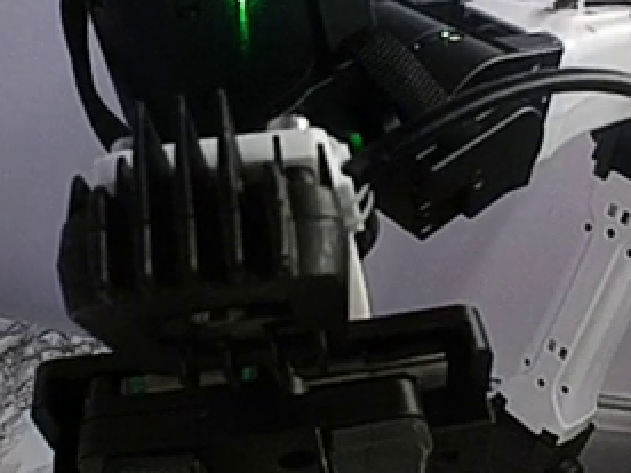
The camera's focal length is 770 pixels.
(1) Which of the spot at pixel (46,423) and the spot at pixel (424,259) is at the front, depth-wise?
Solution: spot at pixel (46,423)
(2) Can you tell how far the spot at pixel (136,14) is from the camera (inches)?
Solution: 6.9
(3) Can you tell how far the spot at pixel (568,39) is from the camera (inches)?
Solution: 11.2
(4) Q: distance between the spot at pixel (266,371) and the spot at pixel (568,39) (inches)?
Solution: 7.7
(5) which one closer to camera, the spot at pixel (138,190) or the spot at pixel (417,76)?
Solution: spot at pixel (138,190)
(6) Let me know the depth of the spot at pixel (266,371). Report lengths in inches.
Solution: 6.2
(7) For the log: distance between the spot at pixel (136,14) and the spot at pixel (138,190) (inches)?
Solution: 4.0
